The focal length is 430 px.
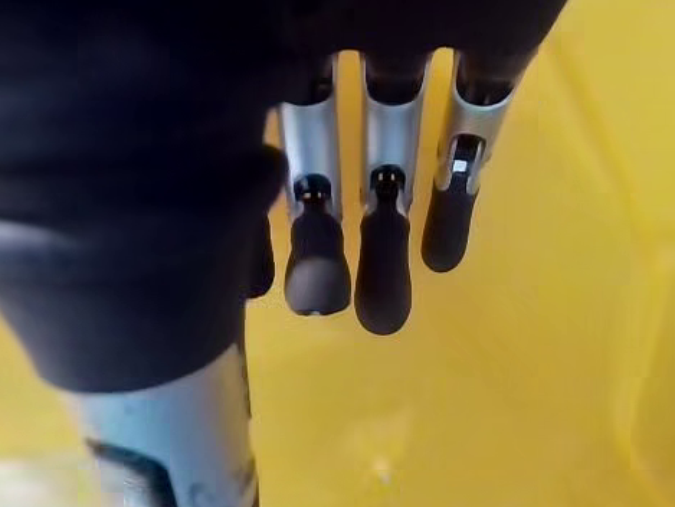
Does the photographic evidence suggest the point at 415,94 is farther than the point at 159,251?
Yes

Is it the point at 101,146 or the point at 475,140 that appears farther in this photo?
the point at 475,140

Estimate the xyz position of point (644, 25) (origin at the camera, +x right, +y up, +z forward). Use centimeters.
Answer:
(9.1, 6.8, 13.1)

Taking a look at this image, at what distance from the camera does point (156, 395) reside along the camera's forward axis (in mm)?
66

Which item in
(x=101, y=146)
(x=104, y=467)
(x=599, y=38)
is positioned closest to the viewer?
(x=101, y=146)

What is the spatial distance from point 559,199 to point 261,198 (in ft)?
0.374

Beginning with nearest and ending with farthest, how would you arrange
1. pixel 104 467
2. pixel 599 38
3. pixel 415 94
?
pixel 104 467
pixel 415 94
pixel 599 38

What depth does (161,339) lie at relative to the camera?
6.2 centimetres

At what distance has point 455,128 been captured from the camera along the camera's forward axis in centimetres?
10.9

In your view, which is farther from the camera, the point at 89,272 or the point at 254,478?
the point at 254,478

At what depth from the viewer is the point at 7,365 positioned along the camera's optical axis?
140 millimetres

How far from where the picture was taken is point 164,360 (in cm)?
6.4

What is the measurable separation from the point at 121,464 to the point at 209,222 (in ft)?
0.142

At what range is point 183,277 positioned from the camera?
5.8cm

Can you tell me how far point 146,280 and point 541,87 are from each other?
12.7 cm

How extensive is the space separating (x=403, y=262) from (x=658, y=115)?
0.095 meters

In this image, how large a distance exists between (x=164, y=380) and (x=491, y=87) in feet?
0.273

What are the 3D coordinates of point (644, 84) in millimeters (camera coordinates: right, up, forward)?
(94, 52, 135)

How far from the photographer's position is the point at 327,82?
9.4 cm

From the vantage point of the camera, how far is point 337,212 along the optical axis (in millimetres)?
114

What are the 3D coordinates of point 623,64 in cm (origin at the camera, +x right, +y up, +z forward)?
(8.6, 5.7, 13.3)

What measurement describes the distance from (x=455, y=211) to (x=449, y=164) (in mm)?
14

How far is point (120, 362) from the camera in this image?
0.062 metres
